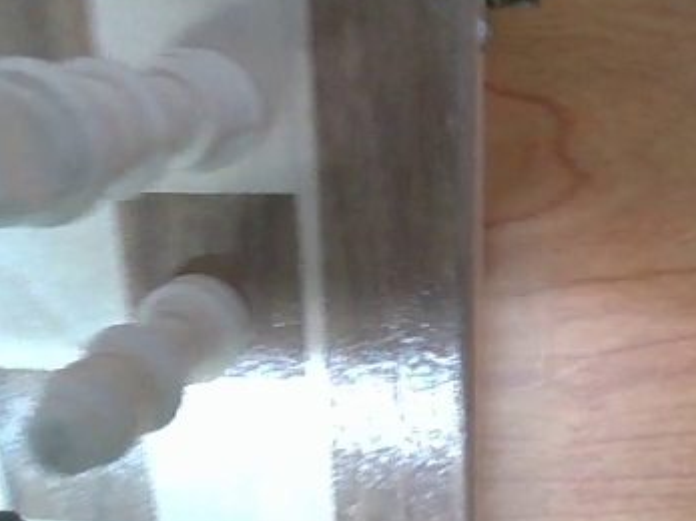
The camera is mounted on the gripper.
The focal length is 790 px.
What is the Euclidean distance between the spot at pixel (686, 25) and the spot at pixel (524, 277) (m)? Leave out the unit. 0.050
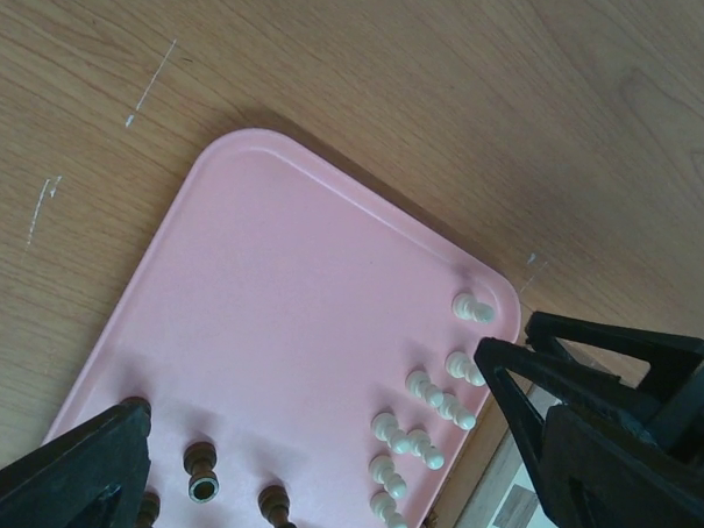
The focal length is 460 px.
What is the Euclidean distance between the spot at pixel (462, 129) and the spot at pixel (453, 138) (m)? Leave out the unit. 0.008
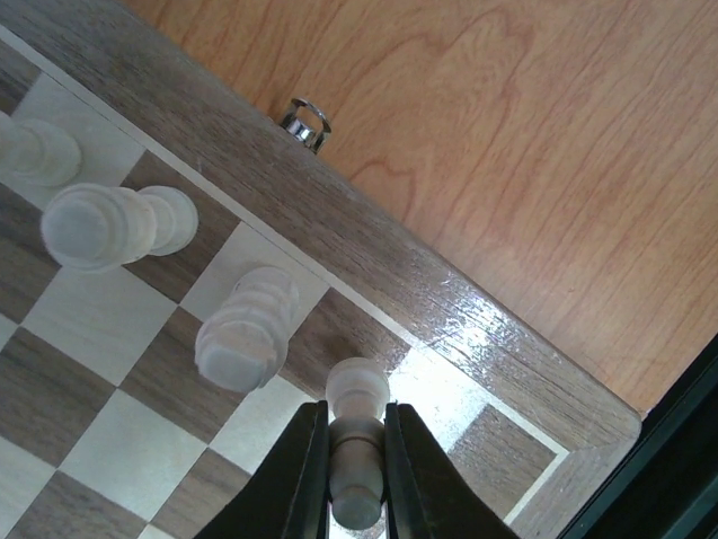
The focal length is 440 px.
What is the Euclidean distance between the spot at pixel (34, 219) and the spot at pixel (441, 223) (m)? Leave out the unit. 0.120
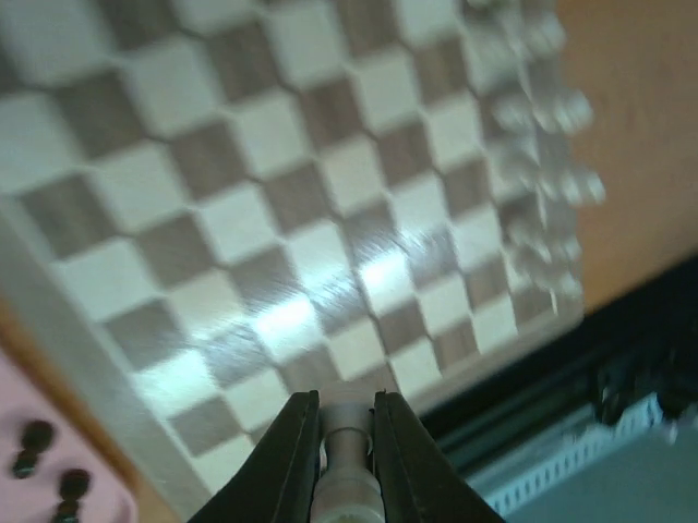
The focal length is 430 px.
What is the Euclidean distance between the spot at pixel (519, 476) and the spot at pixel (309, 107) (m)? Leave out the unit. 0.358
